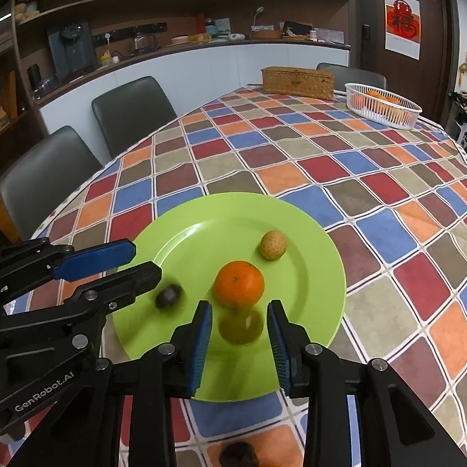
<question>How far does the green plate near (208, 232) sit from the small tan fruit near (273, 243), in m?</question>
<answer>Somewhere around 0.078 meters.</answer>
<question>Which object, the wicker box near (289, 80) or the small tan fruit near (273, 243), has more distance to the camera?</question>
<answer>It would be the wicker box.</answer>
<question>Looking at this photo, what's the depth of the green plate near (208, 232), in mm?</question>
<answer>I'd say 248 millimeters.</answer>
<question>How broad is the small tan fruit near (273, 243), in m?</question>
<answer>About 0.025 meters, judging by the image.</answer>
